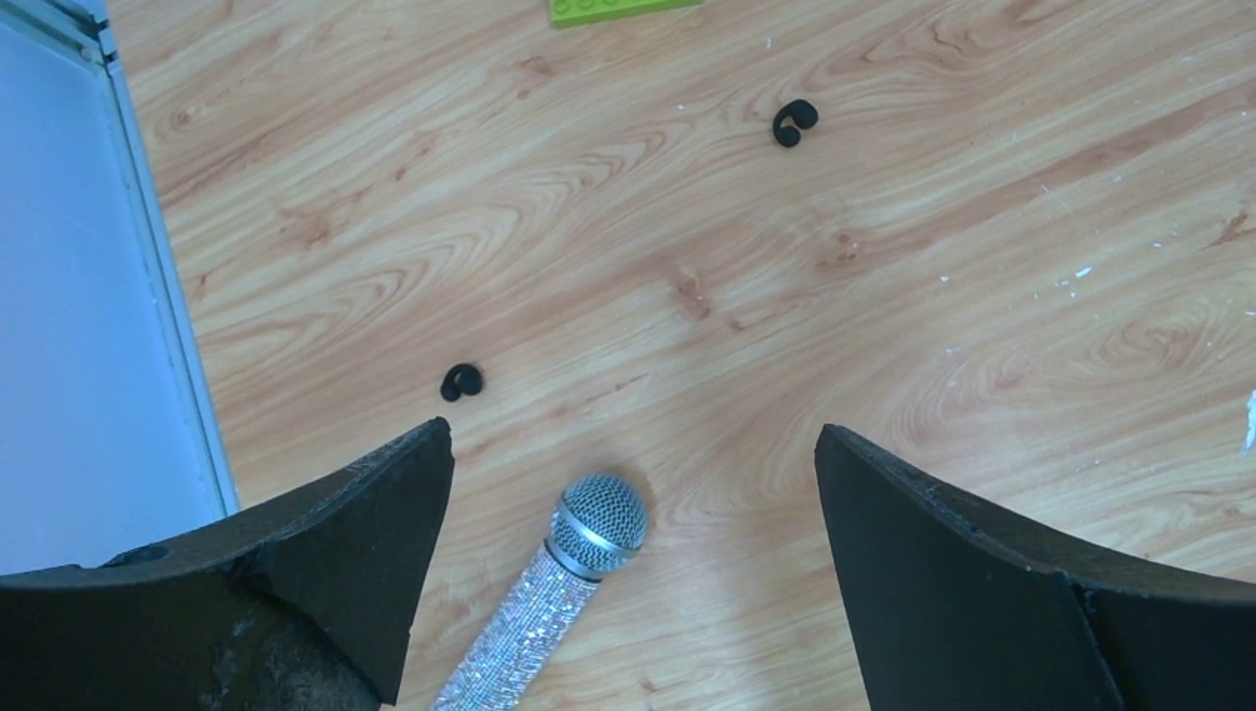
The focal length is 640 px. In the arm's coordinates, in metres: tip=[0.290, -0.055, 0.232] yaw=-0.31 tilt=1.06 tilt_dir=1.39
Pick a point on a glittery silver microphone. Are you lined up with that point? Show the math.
Glittery silver microphone: pixel (599, 519)
Where the gripper would land if lowered vertically: (715, 451)
Error right in the image: about -0.054 m
Error up in the image: about -0.035 m
Image right, in the arm's axes = (cos(yaw), sin(yaw)) = (cos(-0.31), sin(-0.31)) = (0.952, -0.305)
Image up, in the arm's axes = (-sin(yaw), cos(yaw)) = (0.305, 0.952)
Move = error right * image right + error up * image up = -0.054 * (0.952, -0.305) + (-0.035) * (0.305, 0.952) = (-0.062, -0.017) m
Goal = tip + move = (0.290, -0.055) + (-0.062, -0.017) = (0.228, -0.072) m
Distance to move = sqrt((-0.062)^2 + (-0.017)^2) = 0.064 m
Lined up (within 0.02 m)? 0.064 >= 0.02, so no
